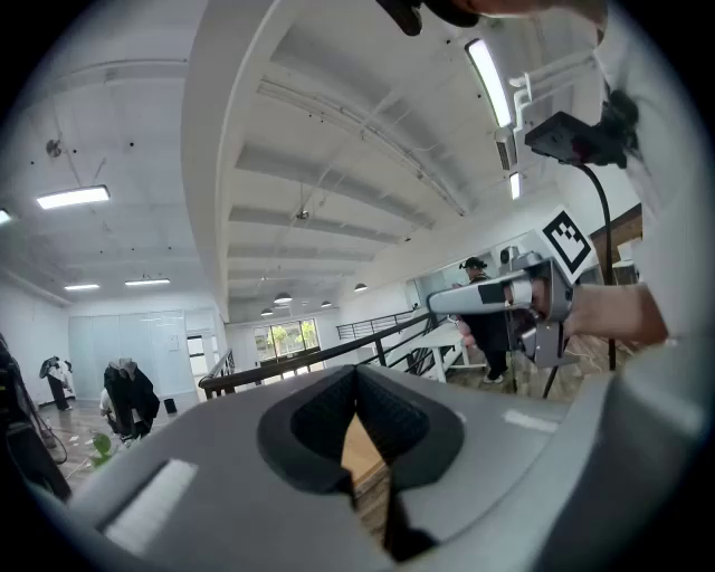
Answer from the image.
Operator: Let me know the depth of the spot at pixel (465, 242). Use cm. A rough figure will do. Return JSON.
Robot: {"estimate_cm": 461}
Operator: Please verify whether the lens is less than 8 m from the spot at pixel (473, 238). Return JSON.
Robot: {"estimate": true}
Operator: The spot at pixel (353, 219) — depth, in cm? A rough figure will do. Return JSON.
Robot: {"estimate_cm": 432}
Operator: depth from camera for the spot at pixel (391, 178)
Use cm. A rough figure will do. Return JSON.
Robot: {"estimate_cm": 298}
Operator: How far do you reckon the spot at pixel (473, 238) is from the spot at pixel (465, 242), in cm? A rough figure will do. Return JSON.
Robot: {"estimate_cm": 28}
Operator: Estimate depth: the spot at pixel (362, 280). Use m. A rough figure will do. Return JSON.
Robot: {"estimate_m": 7.45}
